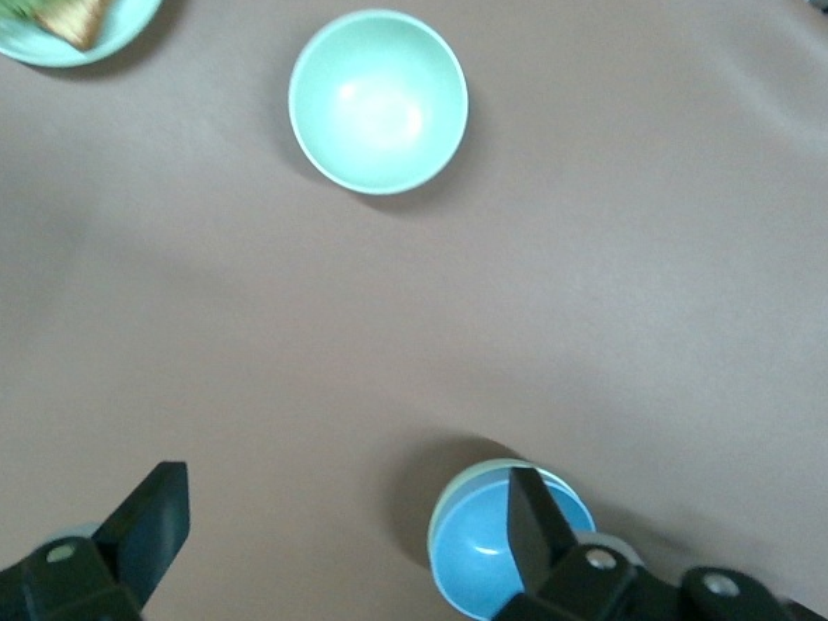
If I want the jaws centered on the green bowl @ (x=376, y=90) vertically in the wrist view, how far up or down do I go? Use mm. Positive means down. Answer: -202
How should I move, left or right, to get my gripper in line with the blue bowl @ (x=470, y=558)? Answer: right
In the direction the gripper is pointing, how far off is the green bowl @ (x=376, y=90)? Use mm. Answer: 307
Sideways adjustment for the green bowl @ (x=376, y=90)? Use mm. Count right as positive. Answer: 4
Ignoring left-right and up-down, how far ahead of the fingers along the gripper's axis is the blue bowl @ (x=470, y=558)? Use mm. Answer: 292
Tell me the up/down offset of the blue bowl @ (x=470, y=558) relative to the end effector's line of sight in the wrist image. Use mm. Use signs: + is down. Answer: 198
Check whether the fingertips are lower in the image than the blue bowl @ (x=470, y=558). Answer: no
